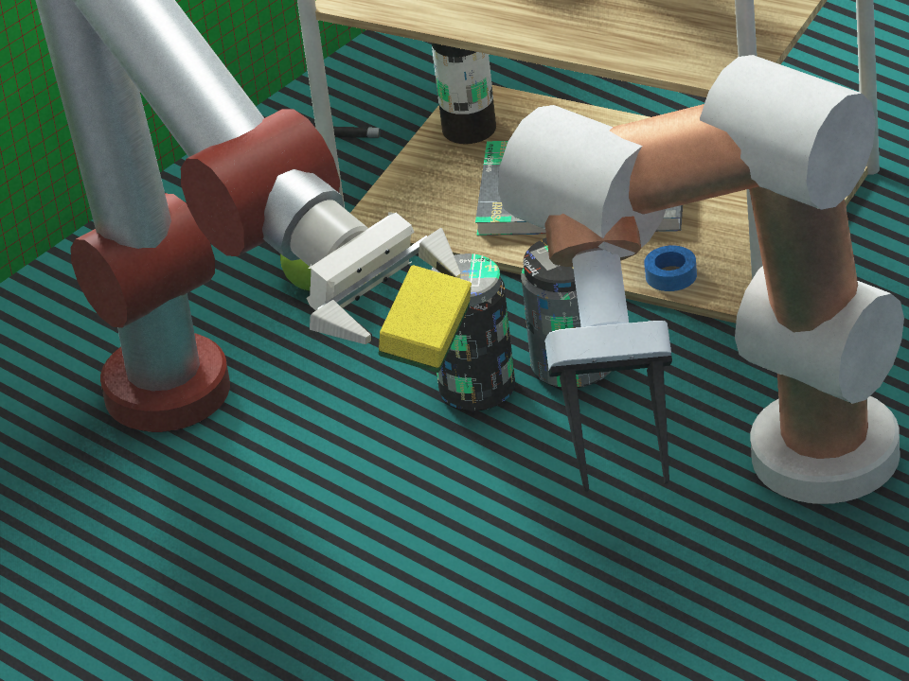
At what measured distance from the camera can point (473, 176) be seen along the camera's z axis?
13.520 feet

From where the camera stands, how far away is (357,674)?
139.20 inches

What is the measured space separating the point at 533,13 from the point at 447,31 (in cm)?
9.0

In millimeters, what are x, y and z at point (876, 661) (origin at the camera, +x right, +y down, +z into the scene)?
(385, 294, 3482)

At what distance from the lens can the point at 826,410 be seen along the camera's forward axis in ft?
11.884

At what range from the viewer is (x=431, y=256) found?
3.382 m

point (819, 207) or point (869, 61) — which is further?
point (869, 61)

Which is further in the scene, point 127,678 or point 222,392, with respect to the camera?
point 222,392

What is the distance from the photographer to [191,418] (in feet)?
12.591

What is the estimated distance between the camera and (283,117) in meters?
3.427

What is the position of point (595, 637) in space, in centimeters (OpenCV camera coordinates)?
(13.1, 27.7, 354.4)

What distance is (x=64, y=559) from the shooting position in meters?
3.705

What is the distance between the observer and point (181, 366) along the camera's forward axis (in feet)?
12.572

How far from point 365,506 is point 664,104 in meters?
0.719

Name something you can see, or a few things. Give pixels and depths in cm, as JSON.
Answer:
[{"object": "sponge", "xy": [424, 319], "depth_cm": 331.8}]

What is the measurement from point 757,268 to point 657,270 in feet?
0.469

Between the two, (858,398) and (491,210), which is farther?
(491,210)

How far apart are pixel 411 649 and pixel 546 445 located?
0.312m
